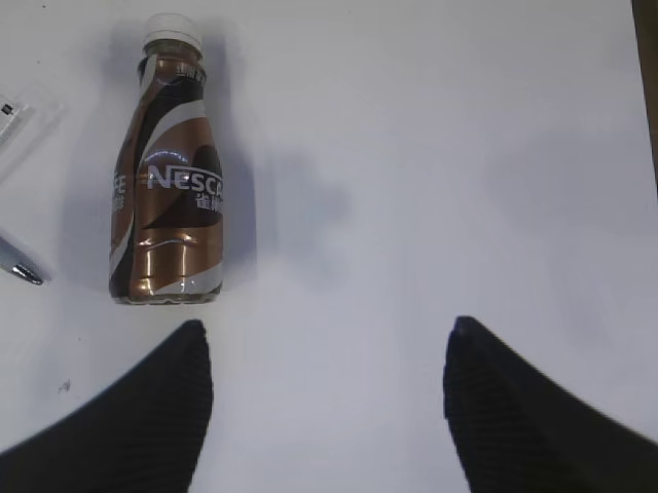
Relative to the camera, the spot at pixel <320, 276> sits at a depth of 31.7 cm.
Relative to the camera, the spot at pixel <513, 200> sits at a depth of 33.7 cm.
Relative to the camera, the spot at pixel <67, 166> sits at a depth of 30.8 cm.
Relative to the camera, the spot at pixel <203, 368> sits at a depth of 11.0 cm.
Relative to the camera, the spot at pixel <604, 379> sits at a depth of 33.1 cm.
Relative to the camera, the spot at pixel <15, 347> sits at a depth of 29.3 cm.
